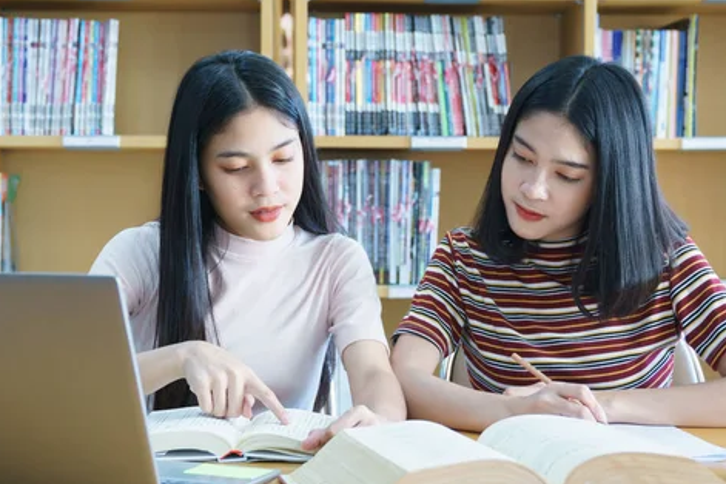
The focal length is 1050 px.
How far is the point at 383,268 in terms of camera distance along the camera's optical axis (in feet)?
8.18

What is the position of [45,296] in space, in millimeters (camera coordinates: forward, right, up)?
(665, -202, -35)

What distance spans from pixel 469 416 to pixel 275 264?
447 mm

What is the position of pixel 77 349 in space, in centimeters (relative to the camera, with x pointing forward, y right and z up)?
(67, -18, -7)

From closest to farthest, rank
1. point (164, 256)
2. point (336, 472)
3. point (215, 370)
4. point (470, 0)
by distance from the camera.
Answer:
1. point (336, 472)
2. point (215, 370)
3. point (164, 256)
4. point (470, 0)

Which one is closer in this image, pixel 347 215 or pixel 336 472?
pixel 336 472

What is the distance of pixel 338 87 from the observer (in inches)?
96.6

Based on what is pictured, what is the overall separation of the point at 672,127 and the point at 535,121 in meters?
1.16

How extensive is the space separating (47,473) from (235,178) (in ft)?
2.49

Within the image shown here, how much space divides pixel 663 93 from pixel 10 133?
1555mm

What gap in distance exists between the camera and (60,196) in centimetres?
270

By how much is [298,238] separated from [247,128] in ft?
0.74

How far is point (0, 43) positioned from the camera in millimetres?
2471

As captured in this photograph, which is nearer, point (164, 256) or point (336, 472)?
point (336, 472)

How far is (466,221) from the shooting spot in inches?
108

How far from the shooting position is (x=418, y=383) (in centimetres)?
135

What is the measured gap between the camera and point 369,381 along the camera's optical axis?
1.35 metres

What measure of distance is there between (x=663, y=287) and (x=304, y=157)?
1.78ft

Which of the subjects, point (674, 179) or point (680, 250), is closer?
point (680, 250)

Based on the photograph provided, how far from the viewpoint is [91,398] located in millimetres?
679

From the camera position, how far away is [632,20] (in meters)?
2.69

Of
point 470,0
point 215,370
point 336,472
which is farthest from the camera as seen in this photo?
point 470,0

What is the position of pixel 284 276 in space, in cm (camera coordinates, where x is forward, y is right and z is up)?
(154, -12, -5)
